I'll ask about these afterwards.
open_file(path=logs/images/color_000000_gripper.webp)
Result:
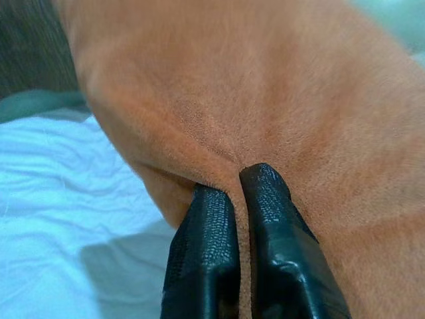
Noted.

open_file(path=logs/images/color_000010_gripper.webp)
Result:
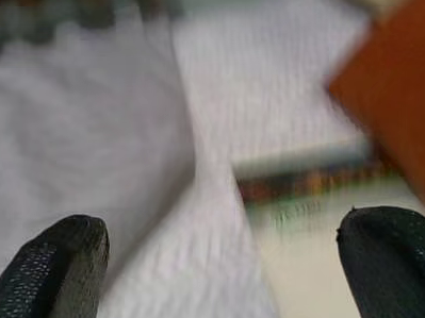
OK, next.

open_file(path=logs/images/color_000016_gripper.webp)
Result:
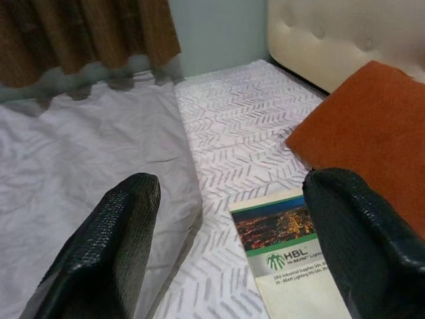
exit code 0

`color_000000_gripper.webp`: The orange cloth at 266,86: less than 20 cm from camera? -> yep
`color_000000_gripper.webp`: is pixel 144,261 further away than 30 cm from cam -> yep
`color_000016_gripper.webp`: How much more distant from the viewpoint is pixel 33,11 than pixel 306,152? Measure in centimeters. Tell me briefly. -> 18.6 cm more distance.
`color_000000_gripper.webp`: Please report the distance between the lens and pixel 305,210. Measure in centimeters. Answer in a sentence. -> I'd estimate 9.2 cm.
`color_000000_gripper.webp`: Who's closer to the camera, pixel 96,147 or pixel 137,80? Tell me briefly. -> pixel 137,80
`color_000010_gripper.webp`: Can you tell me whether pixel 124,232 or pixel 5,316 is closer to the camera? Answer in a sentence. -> Pixel 5,316 is the nearer one.
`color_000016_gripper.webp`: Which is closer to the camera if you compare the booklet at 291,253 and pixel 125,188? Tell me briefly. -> Should be pixel 125,188.
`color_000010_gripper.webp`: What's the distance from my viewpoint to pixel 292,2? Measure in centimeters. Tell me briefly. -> 104.5 cm from the camera.
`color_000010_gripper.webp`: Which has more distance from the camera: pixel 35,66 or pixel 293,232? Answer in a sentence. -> That would be pixel 35,66.
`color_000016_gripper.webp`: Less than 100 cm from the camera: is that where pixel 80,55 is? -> yep
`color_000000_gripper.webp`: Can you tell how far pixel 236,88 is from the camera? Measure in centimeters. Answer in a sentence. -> The camera is 10.9 cm from pixel 236,88.
